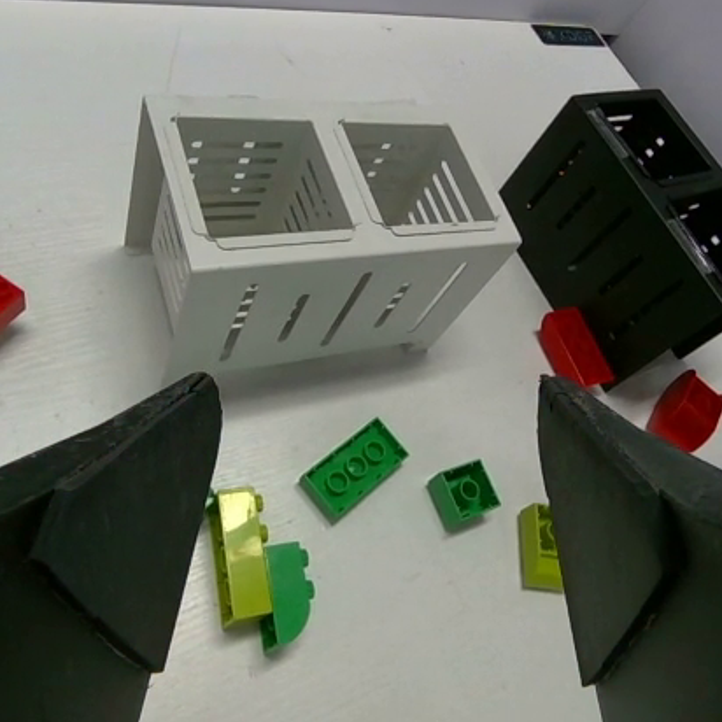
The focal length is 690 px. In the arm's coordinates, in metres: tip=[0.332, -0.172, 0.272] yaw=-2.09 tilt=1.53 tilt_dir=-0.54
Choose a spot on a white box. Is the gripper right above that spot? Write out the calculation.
White box: pixel (321, 240)
Spot straight below the gripper: (183, 630)
Gap right in the picture ~ 0.016 m
Gap up in the picture ~ 0.152 m
Picture right, in the arm's axes = (cos(yaw), sin(yaw)) = (cos(-2.09), sin(-2.09)) = (-0.496, -0.868)
Picture up, in the arm's axes = (-sin(yaw), cos(yaw)) = (0.868, -0.496)
Move = gap right * picture right + gap up * picture up = 0.016 * (-0.496, -0.868) + 0.152 * (0.868, -0.496) = (0.124, -0.089) m
Target = tip + move = (0.332, -0.172) + (0.124, -0.089) = (0.456, -0.261) m
Distance to move = sqrt(0.124**2 + (-0.089)**2) = 0.153 m
Lined up (within 0.02 m)? 0.153 >= 0.02, so no
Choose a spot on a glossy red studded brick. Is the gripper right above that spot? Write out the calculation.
Glossy red studded brick: pixel (566, 340)
Spot straight below the gripper: (183, 630)
Gap right in the picture ~ 0.237 m
Gap up in the picture ~ 0.217 m
Picture right, in the arm's axes = (cos(yaw), sin(yaw)) = (cos(-2.09), sin(-2.09)) = (-0.496, -0.868)
Picture up, in the arm's axes = (-sin(yaw), cos(yaw)) = (0.868, -0.496)
Move = gap right * picture right + gap up * picture up = 0.237 * (-0.496, -0.868) + 0.217 * (0.868, -0.496) = (0.071, -0.313) m
Target = tip + move = (0.332, -0.172) + (0.071, -0.313) = (0.403, -0.485) m
Distance to move = sqrt(0.071**2 + (-0.313)**2) = 0.321 m
Lined up (within 0.02 m)? 0.321 >= 0.02, so no
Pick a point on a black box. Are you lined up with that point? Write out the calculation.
Black box: pixel (642, 235)
Spot straight below the gripper: (183, 630)
Gap right in the picture ~ 0.246 m
Gap up in the picture ~ 0.253 m
Picture right, in the arm's axes = (cos(yaw), sin(yaw)) = (cos(-2.09), sin(-2.09)) = (-0.496, -0.868)
Picture up, in the arm's axes = (-sin(yaw), cos(yaw)) = (0.868, -0.496)
Move = gap right * picture right + gap up * picture up = 0.246 * (-0.496, -0.868) + 0.253 * (0.868, -0.496) = (0.098, -0.339) m
Target = tip + move = (0.332, -0.172) + (0.098, -0.339) = (0.430, -0.511) m
Distance to move = sqrt(0.098**2 + (-0.339)**2) = 0.353 m
Lined up (within 0.02 m)? 0.353 >= 0.02, so no
